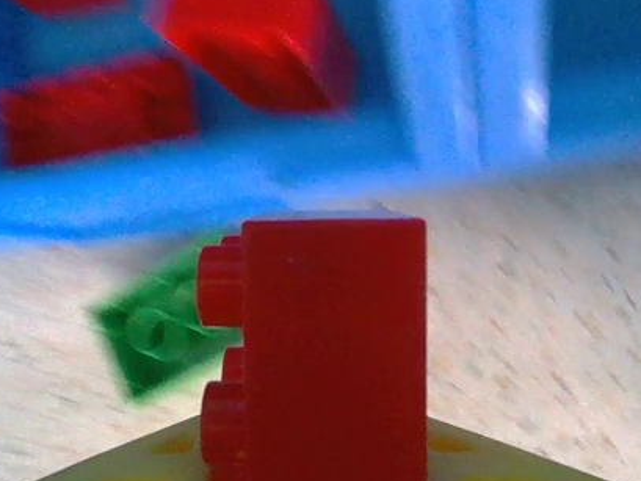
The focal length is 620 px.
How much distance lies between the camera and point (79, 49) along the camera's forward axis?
0.20m

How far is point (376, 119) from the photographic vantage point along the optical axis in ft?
0.41

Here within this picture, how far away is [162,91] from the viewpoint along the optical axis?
17.5cm

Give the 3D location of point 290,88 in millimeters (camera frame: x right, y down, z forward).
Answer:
(-7, -37, 147)

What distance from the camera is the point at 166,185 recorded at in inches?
5.40

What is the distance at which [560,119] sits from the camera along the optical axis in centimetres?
11.8

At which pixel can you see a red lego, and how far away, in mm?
[318, 372], 65 mm

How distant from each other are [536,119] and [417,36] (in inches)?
1.20

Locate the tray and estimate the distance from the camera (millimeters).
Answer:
(195, 207), 143 millimeters

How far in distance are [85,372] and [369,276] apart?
16.4 centimetres

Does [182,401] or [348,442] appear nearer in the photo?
[348,442]

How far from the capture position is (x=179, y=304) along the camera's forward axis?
17.2 cm

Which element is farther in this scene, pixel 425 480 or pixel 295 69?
pixel 295 69

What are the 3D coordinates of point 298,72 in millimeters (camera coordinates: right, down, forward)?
(-5, -38, 137)

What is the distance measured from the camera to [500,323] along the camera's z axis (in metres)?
0.17

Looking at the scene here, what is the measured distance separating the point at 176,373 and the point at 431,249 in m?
0.08

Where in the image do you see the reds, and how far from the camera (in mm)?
(248, 11), 123 mm

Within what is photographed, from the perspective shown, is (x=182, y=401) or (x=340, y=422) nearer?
(x=340, y=422)

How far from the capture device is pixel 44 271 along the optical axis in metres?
0.21
